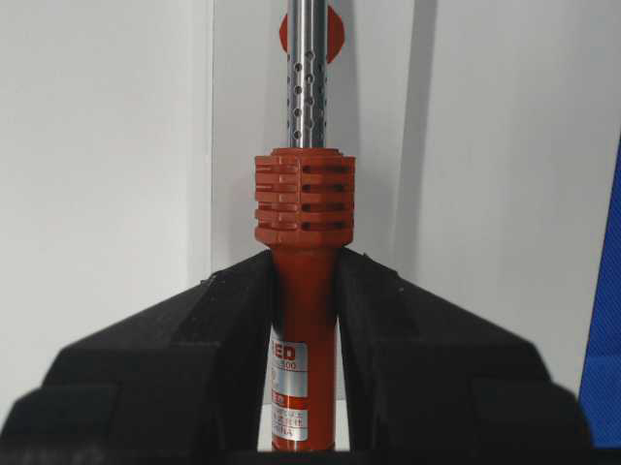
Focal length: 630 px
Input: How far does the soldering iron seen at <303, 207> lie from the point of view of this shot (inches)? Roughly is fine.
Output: 6 inches
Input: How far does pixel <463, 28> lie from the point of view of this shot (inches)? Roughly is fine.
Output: 8 inches
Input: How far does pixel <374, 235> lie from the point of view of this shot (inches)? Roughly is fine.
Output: 8 inches
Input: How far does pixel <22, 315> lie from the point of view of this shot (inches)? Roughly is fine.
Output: 8 inches
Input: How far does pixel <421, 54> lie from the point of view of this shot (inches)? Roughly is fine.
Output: 8 inches
